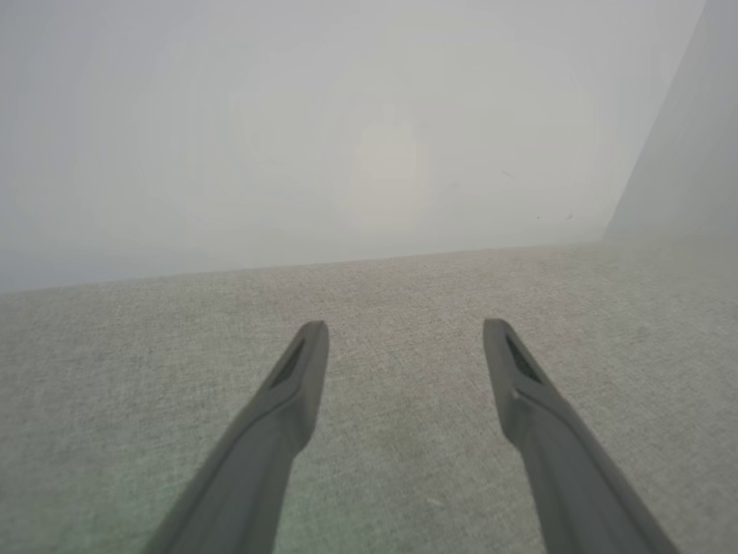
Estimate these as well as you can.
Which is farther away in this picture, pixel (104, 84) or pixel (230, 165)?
Of pixel (104, 84) and pixel (230, 165), the one sitting further away is pixel (230, 165).

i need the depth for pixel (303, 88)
In this image, the depth of pixel (303, 88) is roughly 36.5cm.

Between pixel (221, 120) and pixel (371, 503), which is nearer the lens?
Between pixel (371, 503) and pixel (221, 120), the lens is nearest to pixel (371, 503).

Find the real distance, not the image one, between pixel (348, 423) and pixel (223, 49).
distance from pixel (348, 423) to pixel (223, 49) is roughly 32.1cm

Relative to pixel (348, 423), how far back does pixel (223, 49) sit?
From the camera, pixel (223, 49) is more distant than pixel (348, 423) by 18.6cm.

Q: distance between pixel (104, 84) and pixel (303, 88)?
Pixel (303, 88) lies at a distance from pixel (104, 84) of about 15.3cm.

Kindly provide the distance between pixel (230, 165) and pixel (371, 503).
The Euclidean distance from pixel (230, 165) to pixel (371, 503) measures 34.0cm.

